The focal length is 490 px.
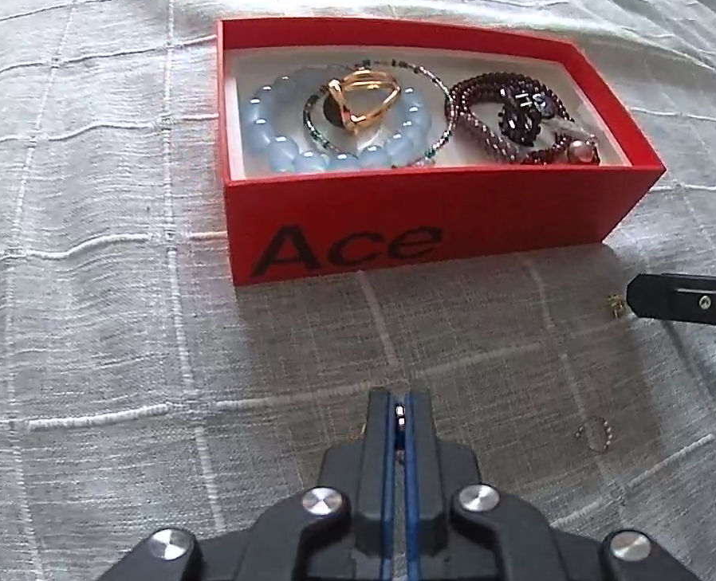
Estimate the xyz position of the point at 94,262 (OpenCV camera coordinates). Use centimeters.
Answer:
(-10.4, -1.0, 17.3)

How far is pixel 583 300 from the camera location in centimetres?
20.1

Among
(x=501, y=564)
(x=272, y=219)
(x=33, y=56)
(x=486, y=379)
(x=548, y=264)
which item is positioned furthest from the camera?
(x=33, y=56)

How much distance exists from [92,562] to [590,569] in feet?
0.47

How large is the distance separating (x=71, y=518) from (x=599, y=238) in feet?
0.82

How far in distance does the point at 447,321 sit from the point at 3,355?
0.17m

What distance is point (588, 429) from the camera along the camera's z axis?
17.4 cm

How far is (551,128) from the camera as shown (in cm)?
20.2

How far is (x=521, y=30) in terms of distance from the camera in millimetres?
289

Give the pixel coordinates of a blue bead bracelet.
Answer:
(290, 138)

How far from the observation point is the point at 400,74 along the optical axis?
19.3 centimetres

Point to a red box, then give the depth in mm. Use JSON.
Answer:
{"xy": [418, 225], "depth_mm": 172}

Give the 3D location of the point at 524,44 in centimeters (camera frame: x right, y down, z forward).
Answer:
(8.1, -12.2, 21.1)

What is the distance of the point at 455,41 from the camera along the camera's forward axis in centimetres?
20.4

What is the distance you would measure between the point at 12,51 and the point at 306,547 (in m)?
0.33

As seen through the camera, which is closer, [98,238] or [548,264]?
[98,238]

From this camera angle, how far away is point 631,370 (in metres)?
0.19

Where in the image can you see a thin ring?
(594, 433)

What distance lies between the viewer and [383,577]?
0.07 metres

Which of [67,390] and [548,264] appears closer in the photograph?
[67,390]
